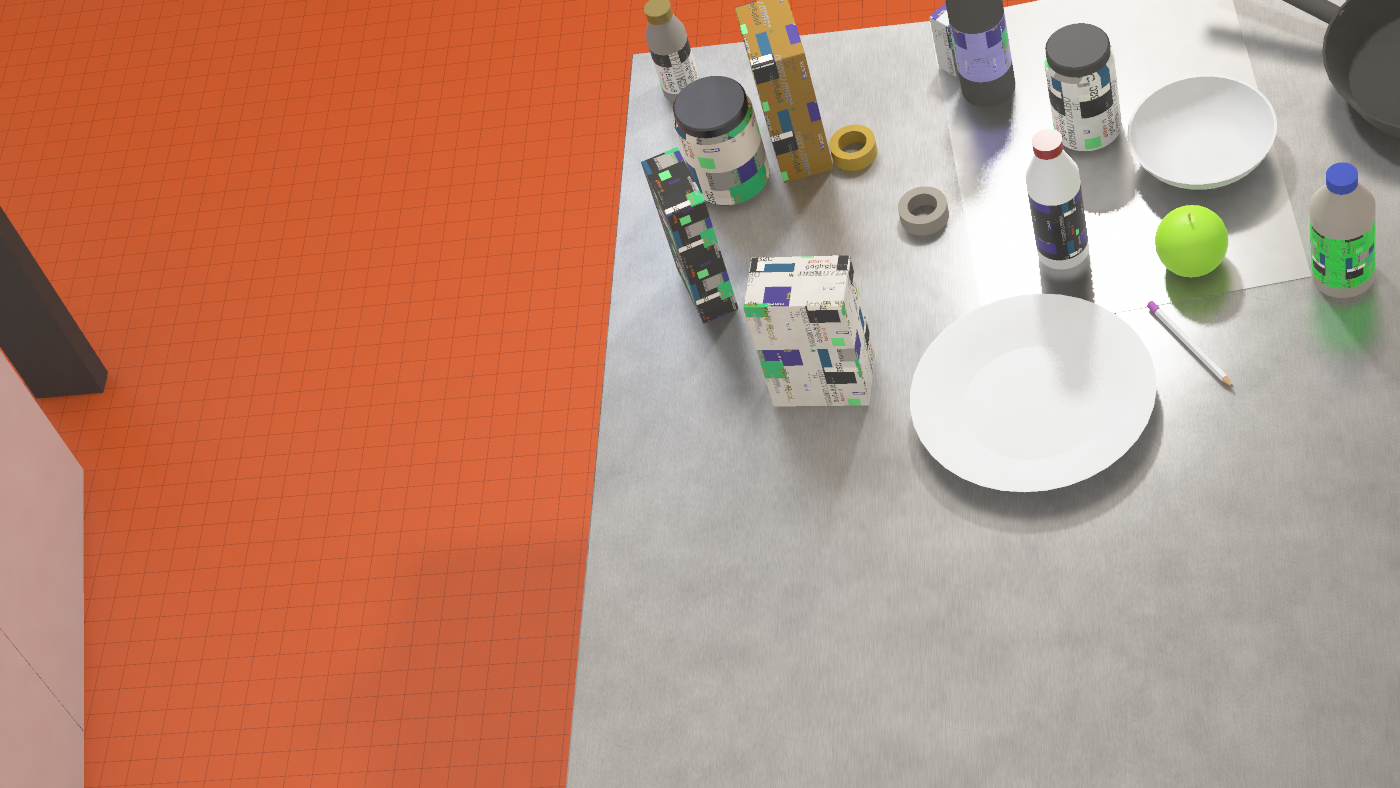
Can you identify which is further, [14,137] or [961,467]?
[14,137]

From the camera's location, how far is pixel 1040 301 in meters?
2.605

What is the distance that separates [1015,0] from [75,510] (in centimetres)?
159.6

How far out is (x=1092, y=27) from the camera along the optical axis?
104.94 inches

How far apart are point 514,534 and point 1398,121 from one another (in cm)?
137.2

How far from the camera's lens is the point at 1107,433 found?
8.224 feet

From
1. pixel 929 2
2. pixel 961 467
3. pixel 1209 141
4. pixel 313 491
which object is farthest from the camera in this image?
pixel 929 2

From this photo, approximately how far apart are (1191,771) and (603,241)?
1707 millimetres

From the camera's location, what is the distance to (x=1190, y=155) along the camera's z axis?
270.1 cm

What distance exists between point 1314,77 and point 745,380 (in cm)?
69.8

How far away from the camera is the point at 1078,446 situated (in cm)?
251.0

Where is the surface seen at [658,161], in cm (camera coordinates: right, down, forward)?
(-4.3, -23.9, 261.7)

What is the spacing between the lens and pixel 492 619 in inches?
134.69

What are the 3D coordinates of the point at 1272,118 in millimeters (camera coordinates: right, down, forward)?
(597, -287, 2658)

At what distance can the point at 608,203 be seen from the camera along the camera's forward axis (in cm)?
382.8

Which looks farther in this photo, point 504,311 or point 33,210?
point 33,210

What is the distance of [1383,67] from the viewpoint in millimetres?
2719
